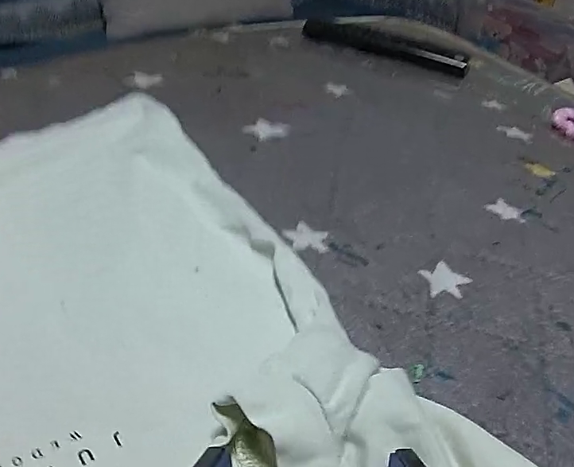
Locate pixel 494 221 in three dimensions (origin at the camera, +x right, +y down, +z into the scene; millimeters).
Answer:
(114, -8, 313)

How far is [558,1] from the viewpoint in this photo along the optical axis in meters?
1.453

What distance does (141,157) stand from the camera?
0.313 meters

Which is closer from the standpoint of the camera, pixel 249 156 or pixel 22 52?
pixel 249 156

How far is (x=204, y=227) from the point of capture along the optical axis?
272 mm

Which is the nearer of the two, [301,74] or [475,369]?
[475,369]

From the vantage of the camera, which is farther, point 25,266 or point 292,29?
point 292,29

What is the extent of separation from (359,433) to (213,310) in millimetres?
88

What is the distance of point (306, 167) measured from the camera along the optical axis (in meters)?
0.339

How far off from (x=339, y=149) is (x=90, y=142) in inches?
5.88

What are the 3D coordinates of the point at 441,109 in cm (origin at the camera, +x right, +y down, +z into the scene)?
(11.7, -9.8, 44.1)

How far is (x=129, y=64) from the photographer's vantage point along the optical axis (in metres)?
0.465

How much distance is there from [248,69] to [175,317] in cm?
29.4

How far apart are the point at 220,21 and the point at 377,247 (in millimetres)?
1550

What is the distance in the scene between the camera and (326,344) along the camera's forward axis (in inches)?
7.60

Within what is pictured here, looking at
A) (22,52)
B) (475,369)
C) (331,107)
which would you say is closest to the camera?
(475,369)

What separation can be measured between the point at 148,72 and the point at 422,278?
29.3cm

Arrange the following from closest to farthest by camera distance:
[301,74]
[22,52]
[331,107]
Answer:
[331,107] < [301,74] < [22,52]

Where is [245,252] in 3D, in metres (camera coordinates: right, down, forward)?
(-0.018, 0.008, 0.260)

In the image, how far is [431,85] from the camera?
1.591 feet

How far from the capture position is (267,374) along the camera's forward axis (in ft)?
0.589

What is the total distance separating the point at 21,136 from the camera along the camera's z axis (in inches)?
13.29

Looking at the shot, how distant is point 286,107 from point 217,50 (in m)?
0.138
